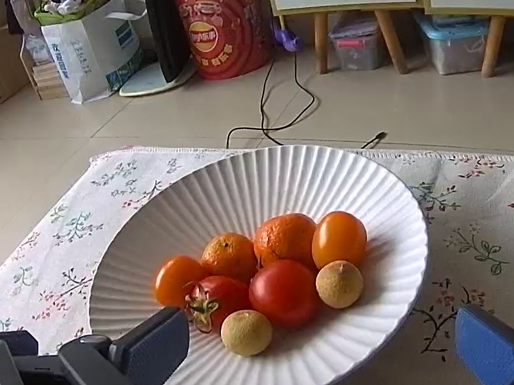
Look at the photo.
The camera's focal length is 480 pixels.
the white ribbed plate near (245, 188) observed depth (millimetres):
327
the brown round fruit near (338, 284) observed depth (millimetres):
230
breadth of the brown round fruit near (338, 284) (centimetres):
2
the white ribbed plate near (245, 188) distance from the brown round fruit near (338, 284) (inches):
5
